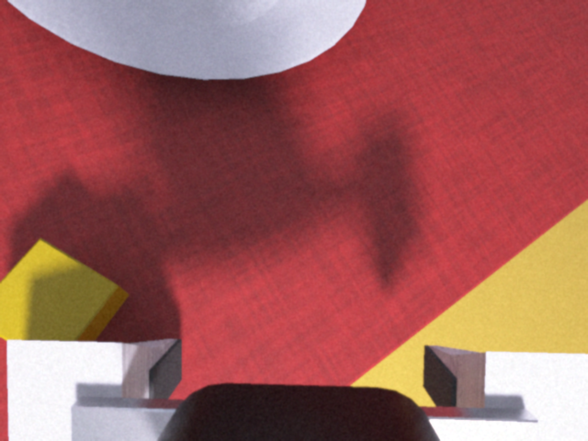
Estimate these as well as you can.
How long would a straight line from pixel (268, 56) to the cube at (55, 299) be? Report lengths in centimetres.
14.1 cm
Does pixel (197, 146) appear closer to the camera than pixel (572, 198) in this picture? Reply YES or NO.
YES
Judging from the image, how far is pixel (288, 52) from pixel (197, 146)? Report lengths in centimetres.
6.6 cm
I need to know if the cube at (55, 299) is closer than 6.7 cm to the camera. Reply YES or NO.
NO
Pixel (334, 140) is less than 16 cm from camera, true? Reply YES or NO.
NO
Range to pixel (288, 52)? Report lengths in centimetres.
19.0 cm
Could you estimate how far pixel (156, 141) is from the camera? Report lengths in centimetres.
17.9 cm
